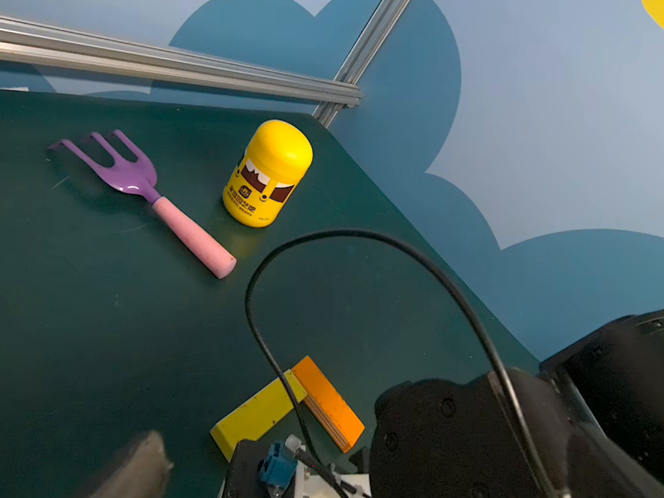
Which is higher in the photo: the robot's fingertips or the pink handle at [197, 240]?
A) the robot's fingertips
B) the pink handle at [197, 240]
B
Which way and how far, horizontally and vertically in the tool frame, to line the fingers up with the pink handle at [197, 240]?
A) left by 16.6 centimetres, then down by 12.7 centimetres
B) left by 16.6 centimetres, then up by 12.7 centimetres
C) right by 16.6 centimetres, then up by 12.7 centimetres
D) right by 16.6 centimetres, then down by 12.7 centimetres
A
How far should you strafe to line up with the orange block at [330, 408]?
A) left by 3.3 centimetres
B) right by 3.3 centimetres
A
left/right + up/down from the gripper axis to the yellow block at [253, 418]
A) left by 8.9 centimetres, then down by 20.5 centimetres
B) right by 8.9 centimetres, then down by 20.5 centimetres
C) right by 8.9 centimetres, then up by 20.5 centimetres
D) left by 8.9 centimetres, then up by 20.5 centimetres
A
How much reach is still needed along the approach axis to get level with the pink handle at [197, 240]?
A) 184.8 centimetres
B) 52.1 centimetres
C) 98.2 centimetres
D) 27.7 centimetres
D
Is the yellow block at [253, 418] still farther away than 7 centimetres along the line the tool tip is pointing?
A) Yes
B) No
A
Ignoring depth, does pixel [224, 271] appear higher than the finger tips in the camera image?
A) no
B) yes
B
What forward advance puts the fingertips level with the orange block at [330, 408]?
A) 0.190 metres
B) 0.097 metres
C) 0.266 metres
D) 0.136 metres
A
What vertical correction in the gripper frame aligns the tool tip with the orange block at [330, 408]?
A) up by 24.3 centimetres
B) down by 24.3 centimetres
B
